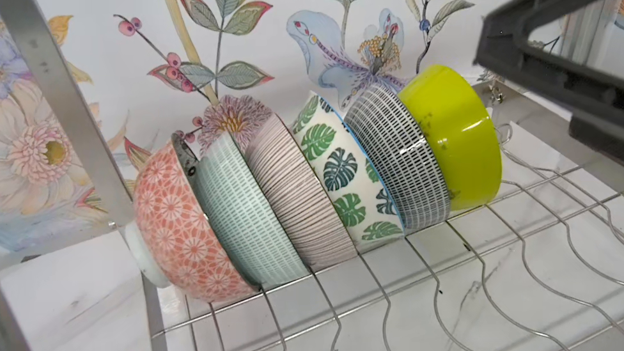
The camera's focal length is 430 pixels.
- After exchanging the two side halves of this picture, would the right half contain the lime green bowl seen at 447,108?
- no
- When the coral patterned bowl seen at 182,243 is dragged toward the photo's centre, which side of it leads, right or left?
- right
